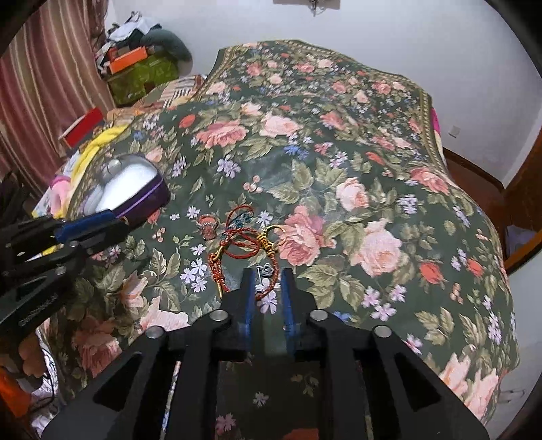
### Any bedspread in view? Reply YES or NO.
YES.

